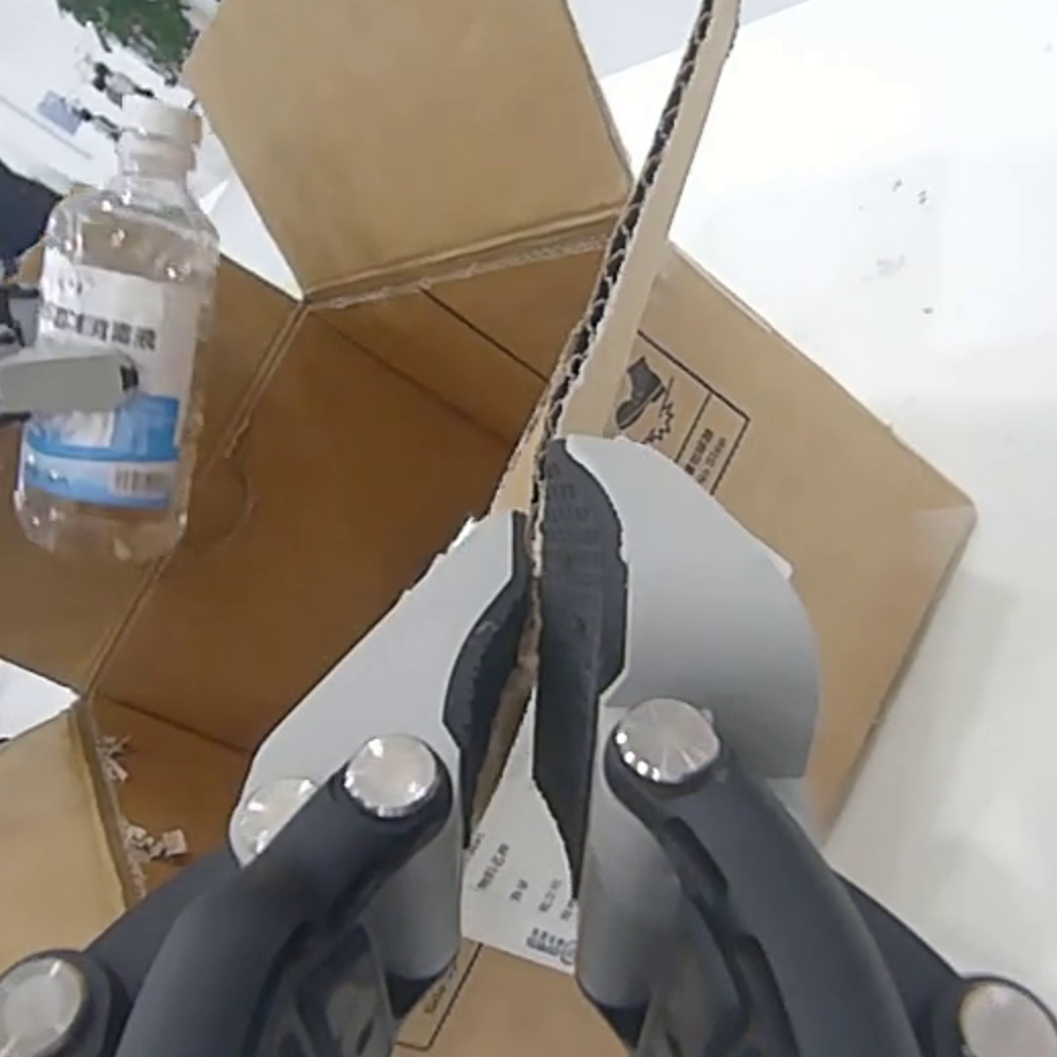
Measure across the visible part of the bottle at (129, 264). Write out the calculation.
True span ≈ 17.2 cm
Edges: (97, 555), (148, 100)
Span in the image = √((148 - 97)² + (555 - 100)²) = 458 px
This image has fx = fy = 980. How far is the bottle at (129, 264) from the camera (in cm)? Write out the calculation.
Depth = focal length × true span / span in the image = 980 × 17.2 / 458 = 36.8 cm
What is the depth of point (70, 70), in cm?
665.7
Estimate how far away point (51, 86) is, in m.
6.635
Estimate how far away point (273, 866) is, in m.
0.078
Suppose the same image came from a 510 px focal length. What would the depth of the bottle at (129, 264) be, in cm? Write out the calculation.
Depth = focal length × true span / span in the image = 510 × 17.2 / 458 = 19.2 cm
